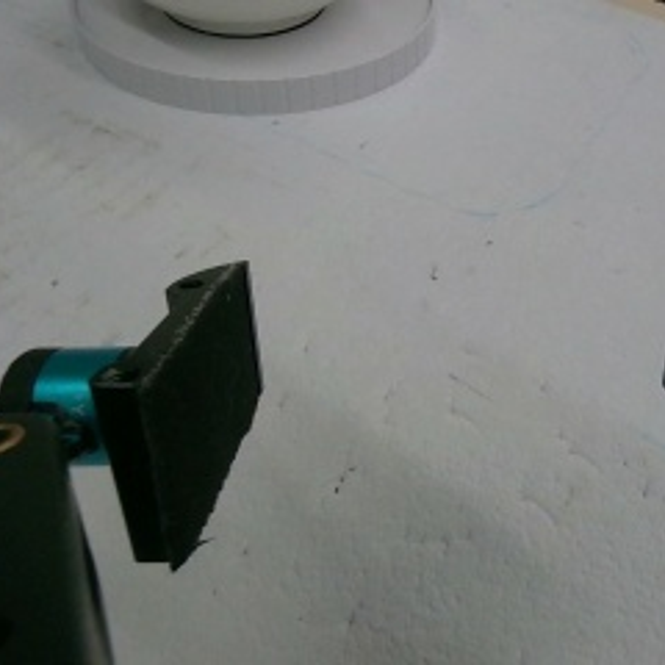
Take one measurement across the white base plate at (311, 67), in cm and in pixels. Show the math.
Real size ≈ 14.5 cm
Edge pixels: (87, 56), (425, 56)
Size in pixels = 425 - 87 = 338 px
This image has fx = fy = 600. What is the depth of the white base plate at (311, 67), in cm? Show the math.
Distance = focal length × real size / size in pixels = 600 × 14.5 / 338 = 25.7 cm
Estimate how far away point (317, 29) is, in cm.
26.5
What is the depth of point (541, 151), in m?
0.239
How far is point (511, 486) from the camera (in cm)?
15.1
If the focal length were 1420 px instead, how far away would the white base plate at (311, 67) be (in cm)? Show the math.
Distance = focal length × real size / size in pixels = 1420 × 14.5 / 338 = 60.9 cm
